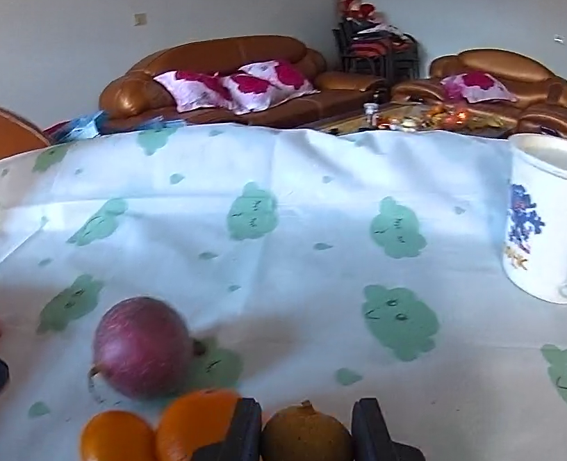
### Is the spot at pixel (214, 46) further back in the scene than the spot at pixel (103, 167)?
yes

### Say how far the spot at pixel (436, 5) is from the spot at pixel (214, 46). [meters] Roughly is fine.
about 2.3 m

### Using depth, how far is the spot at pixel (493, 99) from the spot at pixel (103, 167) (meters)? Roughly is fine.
about 3.2 m

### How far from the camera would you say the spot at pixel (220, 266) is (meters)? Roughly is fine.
about 0.3 m

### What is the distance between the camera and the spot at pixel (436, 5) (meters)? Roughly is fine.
about 3.6 m

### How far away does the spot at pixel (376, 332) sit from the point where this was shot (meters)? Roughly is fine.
about 0.2 m

